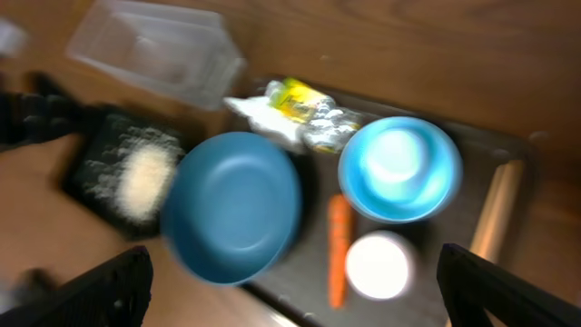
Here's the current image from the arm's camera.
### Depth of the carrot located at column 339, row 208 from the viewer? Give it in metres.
0.355 metres

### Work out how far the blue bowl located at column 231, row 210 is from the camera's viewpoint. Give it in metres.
0.434 metres

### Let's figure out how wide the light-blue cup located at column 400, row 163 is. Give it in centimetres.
14.5 centimetres

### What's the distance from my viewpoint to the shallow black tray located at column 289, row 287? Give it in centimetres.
37.5 centimetres

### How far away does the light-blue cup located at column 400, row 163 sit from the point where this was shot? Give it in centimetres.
28.7 centimetres

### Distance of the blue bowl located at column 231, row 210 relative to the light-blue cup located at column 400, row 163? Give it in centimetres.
25.3 centimetres

